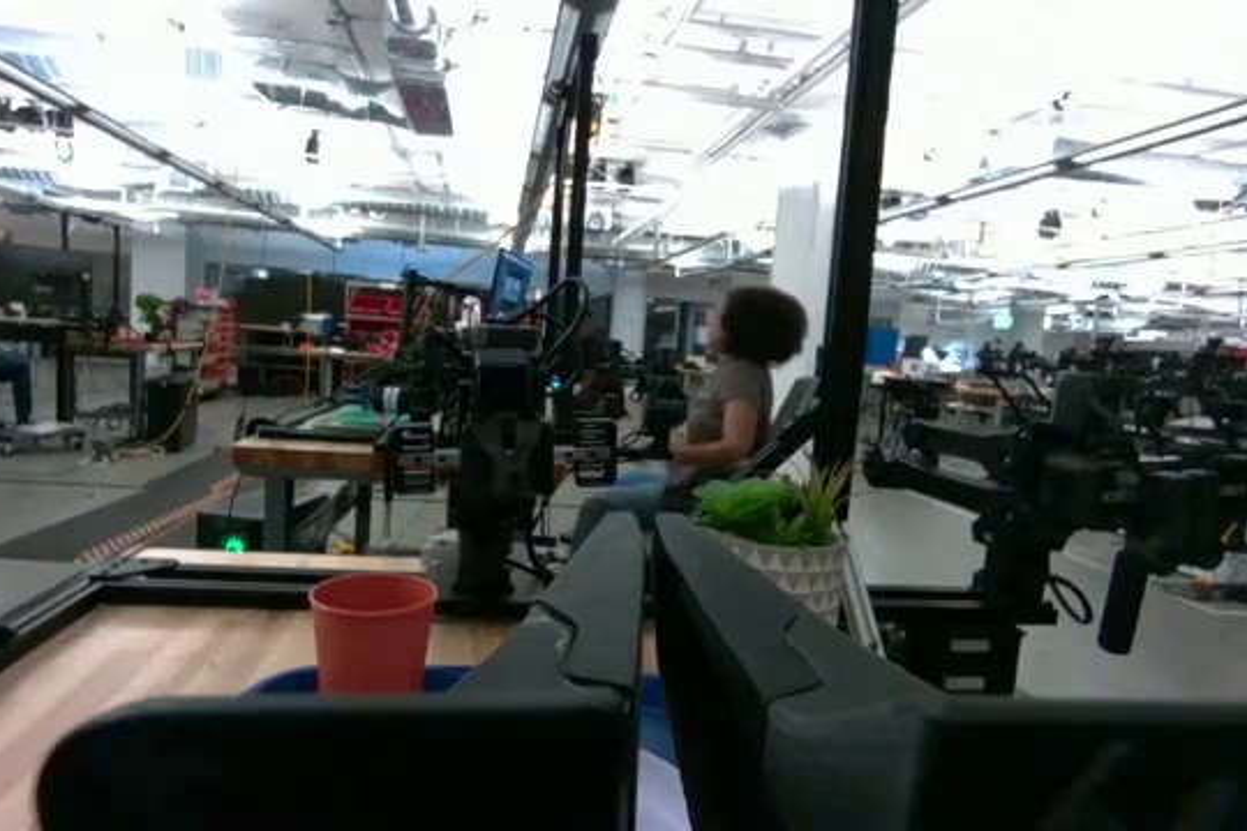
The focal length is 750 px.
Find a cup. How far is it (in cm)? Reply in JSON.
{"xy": [384, 656], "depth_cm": 46.0}
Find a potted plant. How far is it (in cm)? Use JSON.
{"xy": [767, 515], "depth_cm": 63.5}
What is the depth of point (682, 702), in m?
0.084
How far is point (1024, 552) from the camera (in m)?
0.807
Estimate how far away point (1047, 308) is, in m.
4.955
